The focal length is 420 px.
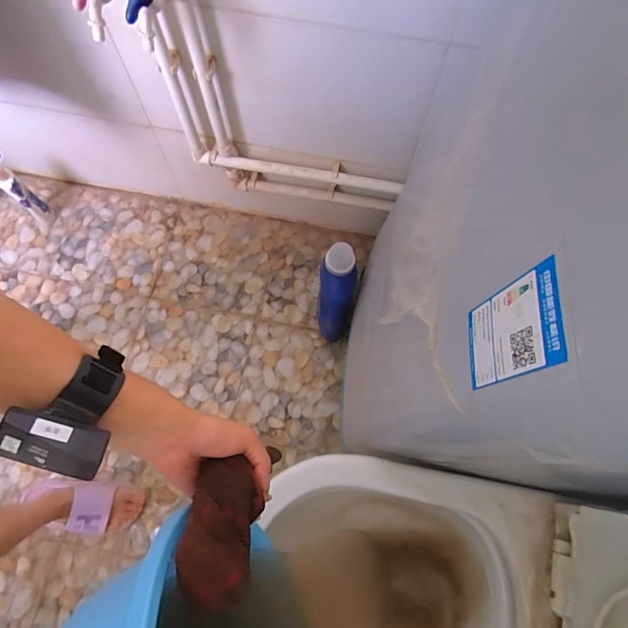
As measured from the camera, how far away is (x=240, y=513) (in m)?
0.360

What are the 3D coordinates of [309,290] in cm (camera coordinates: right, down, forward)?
(-1.2, -6.5, 120.1)

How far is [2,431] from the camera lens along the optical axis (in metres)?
0.283

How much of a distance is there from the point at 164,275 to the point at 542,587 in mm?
1075

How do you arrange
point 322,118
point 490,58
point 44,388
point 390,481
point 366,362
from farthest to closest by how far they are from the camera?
point 366,362
point 322,118
point 490,58
point 390,481
point 44,388

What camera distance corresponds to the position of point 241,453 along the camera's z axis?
15.94 inches

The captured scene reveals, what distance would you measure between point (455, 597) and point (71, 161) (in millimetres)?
1371

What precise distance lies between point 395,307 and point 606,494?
1.147 feet

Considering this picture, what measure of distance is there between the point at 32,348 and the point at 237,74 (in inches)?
28.60

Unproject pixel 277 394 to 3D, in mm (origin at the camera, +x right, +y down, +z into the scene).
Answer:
(-94, 208, 1087)

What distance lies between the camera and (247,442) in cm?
39.9

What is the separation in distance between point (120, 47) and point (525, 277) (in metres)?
0.853

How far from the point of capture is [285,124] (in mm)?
957

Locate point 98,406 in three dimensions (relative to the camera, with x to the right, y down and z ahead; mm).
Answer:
(-171, 74, 336)

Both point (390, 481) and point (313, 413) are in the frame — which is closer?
point (390, 481)

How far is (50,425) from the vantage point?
0.976 feet

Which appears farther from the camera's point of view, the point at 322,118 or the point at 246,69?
the point at 322,118

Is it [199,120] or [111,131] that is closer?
[199,120]

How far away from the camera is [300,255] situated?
4.002 feet

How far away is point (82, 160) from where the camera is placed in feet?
3.859

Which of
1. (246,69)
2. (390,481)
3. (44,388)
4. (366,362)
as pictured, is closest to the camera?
(44,388)

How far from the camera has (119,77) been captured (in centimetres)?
86.0

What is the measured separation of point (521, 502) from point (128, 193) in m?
1.250
